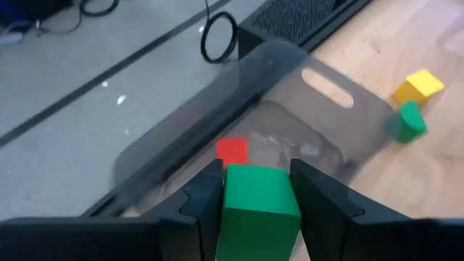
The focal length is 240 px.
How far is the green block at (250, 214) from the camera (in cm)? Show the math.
Real span ≈ 2.7 cm
Edge pixels: (222, 211), (301, 221)
Apparent span = √((301 − 222)² + (221 − 211)²) = 80 px
Distance = focal length × real span ÷ apparent span = 240 × 2.7 ÷ 80 = 8.1 cm
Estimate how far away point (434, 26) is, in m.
0.343
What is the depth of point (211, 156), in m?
0.257
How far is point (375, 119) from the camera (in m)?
0.200
